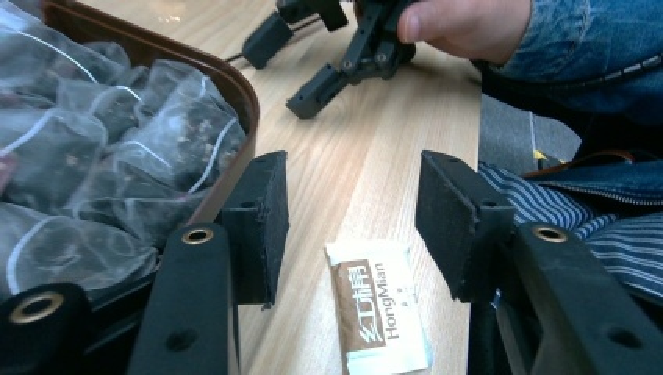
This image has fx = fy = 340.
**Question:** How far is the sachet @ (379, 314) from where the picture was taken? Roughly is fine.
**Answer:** 17 centimeters from the camera.

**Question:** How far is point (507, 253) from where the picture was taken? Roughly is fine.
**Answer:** 7 centimeters from the camera.

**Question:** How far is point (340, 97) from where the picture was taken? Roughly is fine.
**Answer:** 27 centimeters from the camera.

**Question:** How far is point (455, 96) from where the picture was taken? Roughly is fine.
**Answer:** 31 centimeters from the camera.

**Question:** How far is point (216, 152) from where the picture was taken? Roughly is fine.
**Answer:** 14 centimeters from the camera.

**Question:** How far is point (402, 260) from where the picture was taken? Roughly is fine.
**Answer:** 19 centimeters from the camera.

